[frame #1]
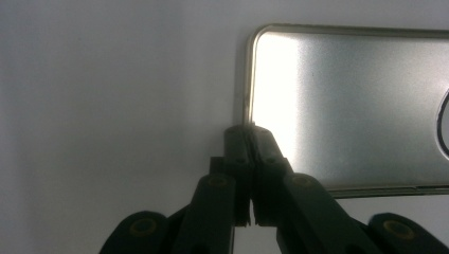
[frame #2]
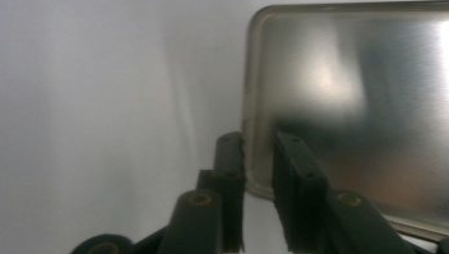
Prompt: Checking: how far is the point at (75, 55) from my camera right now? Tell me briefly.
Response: Close to 15.2 cm.

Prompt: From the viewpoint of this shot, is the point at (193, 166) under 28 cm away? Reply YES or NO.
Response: YES

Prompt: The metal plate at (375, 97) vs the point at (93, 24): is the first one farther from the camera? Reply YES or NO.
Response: NO

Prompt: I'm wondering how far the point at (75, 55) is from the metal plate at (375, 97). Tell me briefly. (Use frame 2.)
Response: 15.3 cm

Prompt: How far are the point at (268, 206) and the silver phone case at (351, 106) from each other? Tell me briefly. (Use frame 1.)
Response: Around 5.8 cm, point to point.

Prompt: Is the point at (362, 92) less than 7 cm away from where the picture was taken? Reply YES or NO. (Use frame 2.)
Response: NO

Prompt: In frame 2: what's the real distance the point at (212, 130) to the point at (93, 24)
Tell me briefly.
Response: It's about 8.9 cm.

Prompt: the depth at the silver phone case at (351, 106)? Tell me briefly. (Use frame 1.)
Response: Approximately 9.8 cm.

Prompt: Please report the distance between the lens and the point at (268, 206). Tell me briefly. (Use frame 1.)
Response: Roughly 7.4 cm.

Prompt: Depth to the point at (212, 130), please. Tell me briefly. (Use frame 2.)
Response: Estimated at 16.8 cm.

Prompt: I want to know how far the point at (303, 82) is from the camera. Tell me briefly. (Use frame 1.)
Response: I'd estimate 9.3 cm.

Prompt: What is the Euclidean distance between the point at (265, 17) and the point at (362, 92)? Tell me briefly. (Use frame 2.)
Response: Somewhere around 7.6 cm.

